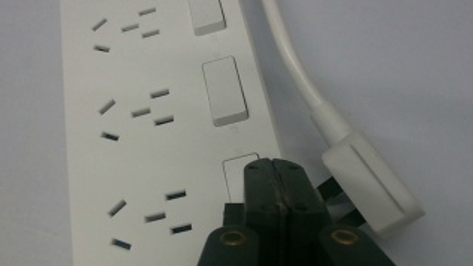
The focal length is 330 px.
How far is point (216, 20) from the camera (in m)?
0.139
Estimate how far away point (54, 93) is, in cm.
17.3
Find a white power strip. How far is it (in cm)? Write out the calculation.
Location: (171, 126)
Edge pixels: (67, 150), (276, 139)
Size in the image = sqrt((276 - 67)**2 + (150 - 139)**2) = 209 px
Real size ~ 8.6 cm
Distance = focal length * real size / size in the image = 330 * 8.6 / 209 = 13.6 cm
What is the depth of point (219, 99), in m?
0.128
